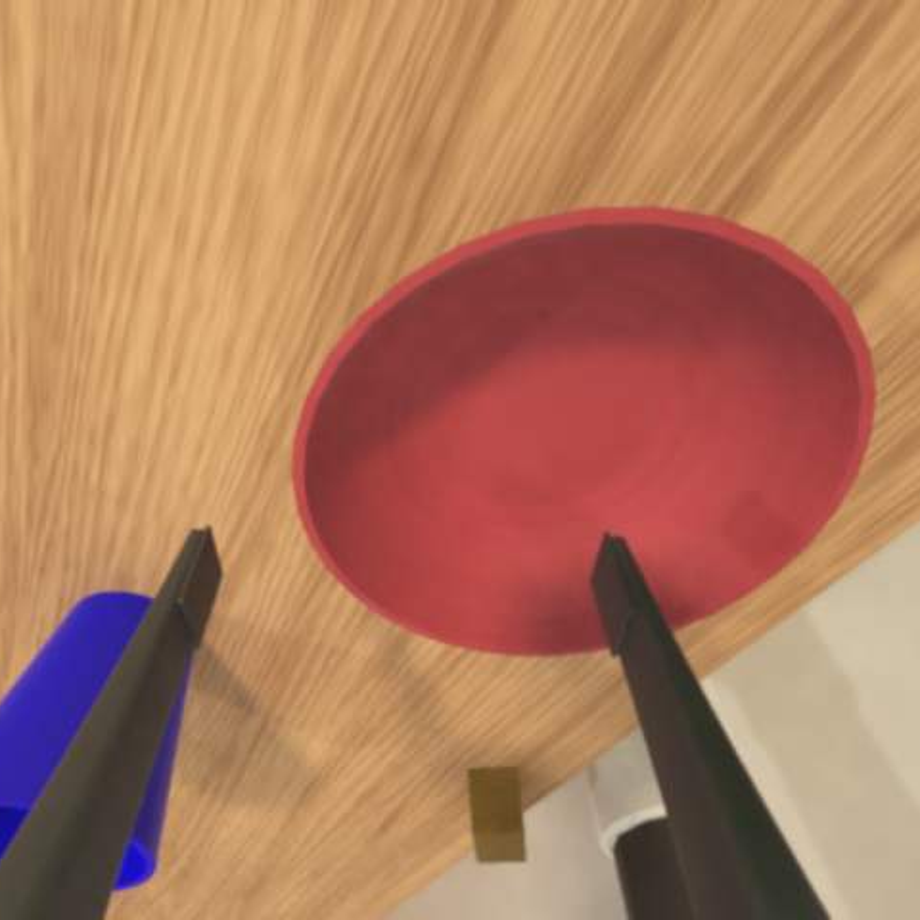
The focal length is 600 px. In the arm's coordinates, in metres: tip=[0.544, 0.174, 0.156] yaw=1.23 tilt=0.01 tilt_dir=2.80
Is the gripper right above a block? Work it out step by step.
Block: at (497, 815)
Going straight down, the gripper lands at: (408, 405)
Error right in the picture: about 0.048 m
Error up in the picture: about -0.233 m
Picture right, in the arm's axes = (cos(yaw), sin(yaw)) = (cos(1.23), sin(1.23)) = (0.334, 0.942)
Picture up, in the arm's axes = (-sin(yaw), cos(yaw)) = (-0.942, 0.334)
Move = error right * picture right + error up * picture up = 0.048 * (0.334, 0.942) + (-0.233) * (-0.942, 0.334) = (0.236, -0.033) m
New position = tip + move = (0.544, 0.174) + (0.236, -0.033) = (0.780, 0.141) m
Distance to move = sqrt(0.236^2 + (-0.033)^2) = 0.238 m
Lined up (within 0.02 m)? 0.238 >= 0.02, so no
